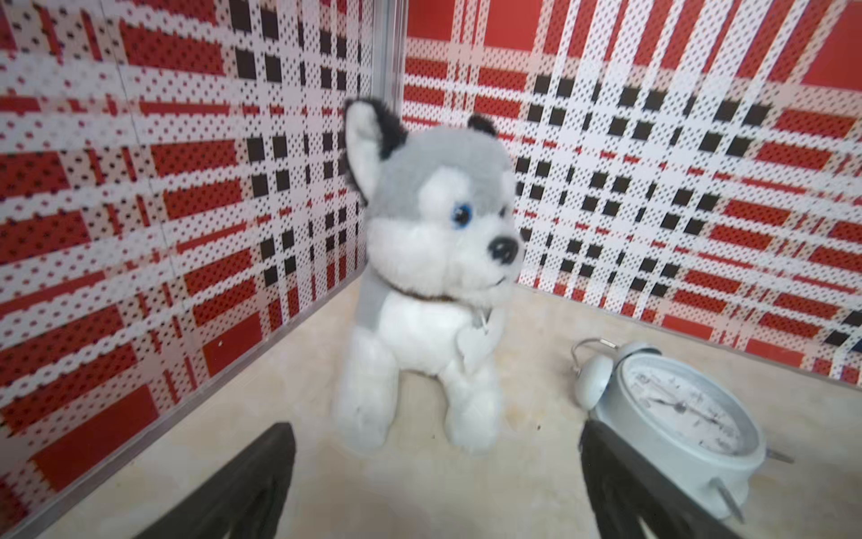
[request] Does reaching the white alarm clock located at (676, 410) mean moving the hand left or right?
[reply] right
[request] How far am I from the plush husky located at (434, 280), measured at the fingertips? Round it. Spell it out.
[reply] ten centimetres
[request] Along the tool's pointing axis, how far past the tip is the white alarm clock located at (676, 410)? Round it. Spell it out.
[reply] eleven centimetres
